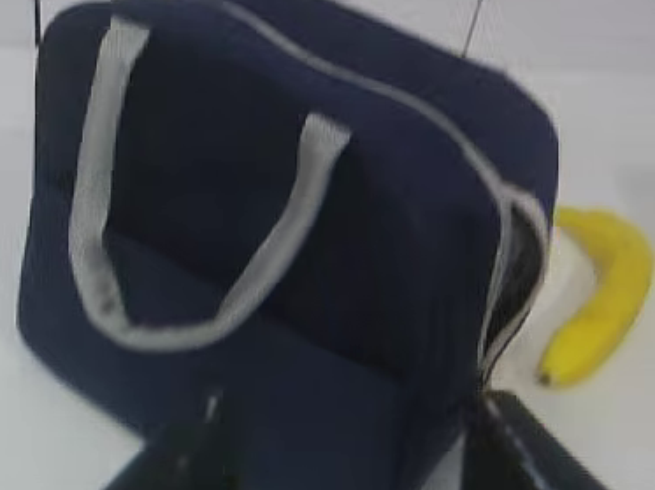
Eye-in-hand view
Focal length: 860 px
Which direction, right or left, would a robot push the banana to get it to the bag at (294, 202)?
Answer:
left
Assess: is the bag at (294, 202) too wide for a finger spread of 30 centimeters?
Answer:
no
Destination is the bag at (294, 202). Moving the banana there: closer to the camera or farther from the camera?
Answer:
closer
